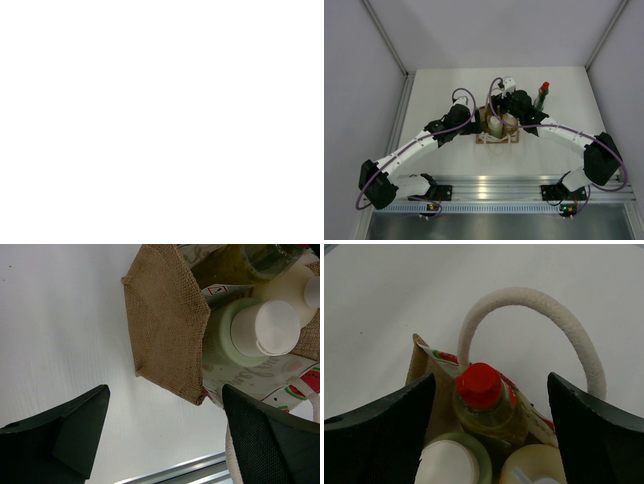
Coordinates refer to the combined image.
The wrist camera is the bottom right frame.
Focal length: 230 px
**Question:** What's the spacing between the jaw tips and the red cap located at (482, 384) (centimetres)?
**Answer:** 0.8

